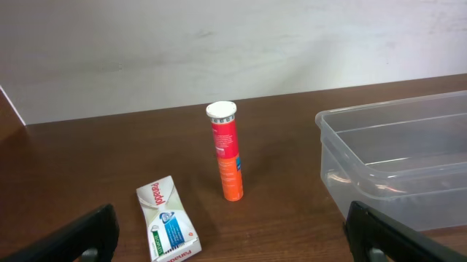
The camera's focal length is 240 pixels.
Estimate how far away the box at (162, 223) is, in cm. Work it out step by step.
Physical size: about 4.5 cm
Edge pixels: (147, 229), (186, 214)
Apparent size = sqrt((186 - 147)^2 + (229 - 214)^2) = 42 px
Depth = focal length * physical size / apparent size = 240 * 4.5 / 42 = 25.7 cm
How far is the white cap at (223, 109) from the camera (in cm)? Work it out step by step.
Physical size: about 3.4 cm
Edge pixels: (206, 109), (236, 109)
Apparent size = 236 - 206 = 30 px
Depth = focal length * physical size / apparent size = 240 * 3.4 / 30 = 27.2 cm
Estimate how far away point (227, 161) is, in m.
0.293
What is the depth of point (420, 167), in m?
0.339
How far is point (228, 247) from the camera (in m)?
0.267
